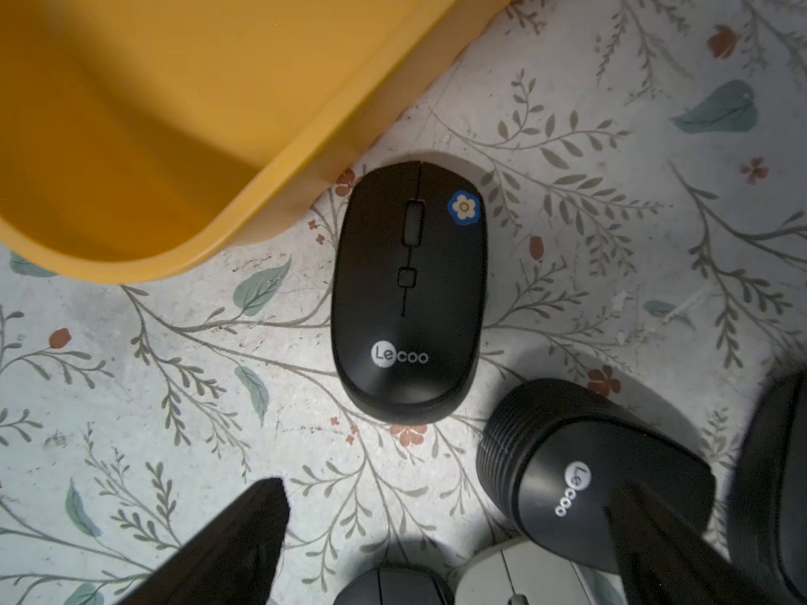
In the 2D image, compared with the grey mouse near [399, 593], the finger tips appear higher.
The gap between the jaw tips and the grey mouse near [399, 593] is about 10 cm.
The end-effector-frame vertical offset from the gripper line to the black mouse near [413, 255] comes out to 4 cm up.
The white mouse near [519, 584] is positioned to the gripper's right.
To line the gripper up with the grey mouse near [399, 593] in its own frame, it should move 2 cm left and 9 cm down.
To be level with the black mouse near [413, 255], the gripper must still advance 7 cm.
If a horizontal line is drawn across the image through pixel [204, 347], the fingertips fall below it.
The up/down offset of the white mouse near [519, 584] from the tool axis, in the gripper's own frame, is 8 cm down.
